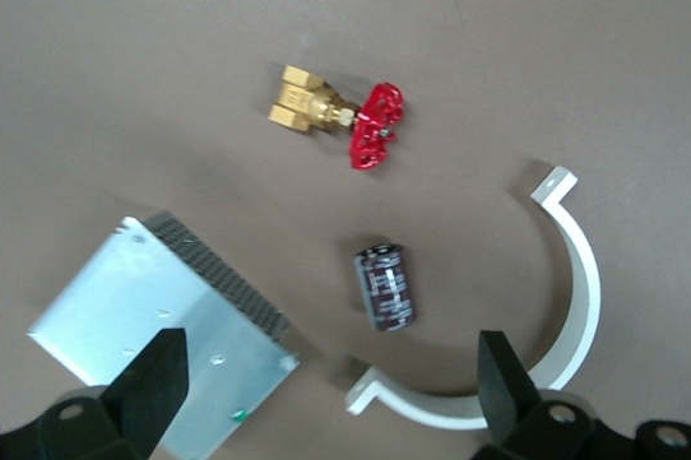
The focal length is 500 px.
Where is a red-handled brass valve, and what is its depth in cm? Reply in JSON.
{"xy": [333, 112], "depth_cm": 28.3}
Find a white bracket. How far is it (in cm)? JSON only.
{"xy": [576, 280], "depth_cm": 31.1}
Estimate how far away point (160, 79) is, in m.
0.308
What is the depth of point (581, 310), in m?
0.302
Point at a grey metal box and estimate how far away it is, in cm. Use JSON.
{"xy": [194, 310], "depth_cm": 28.6}
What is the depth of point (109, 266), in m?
0.284
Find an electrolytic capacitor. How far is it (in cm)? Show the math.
Location: (385, 286)
Edges: (375, 246), (394, 330)
Apparent size = √((394 - 375)² + (330 - 246)²) = 86 px
True size ≈ 5.1 cm
Depth = focal length · true size / apparent size = 500 · 5.1 / 86 = 29.7 cm
